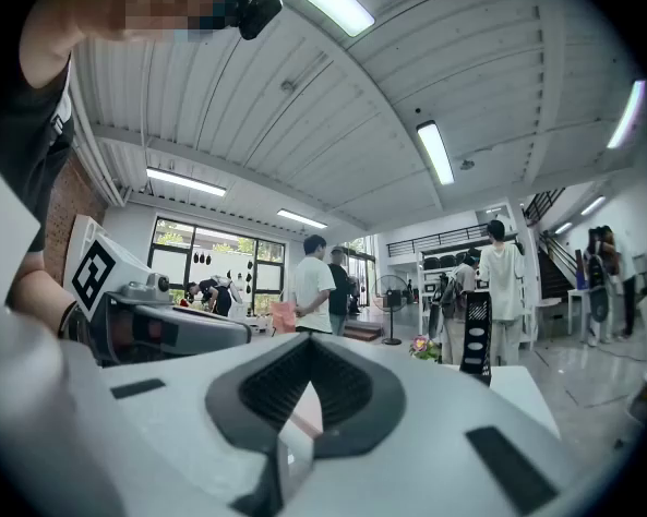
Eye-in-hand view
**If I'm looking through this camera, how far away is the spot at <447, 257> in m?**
2.64

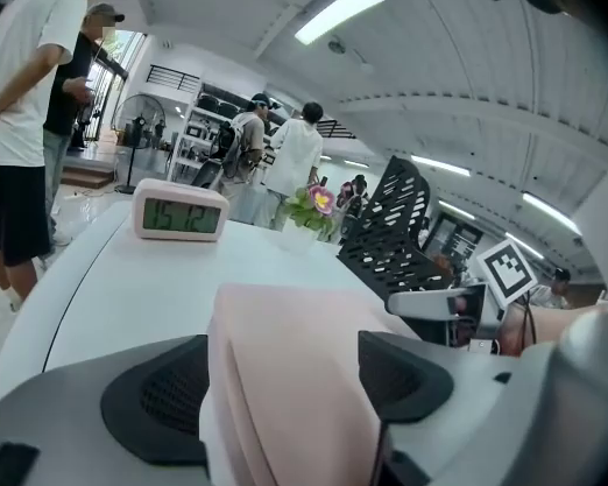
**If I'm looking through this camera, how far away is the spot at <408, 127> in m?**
2.85

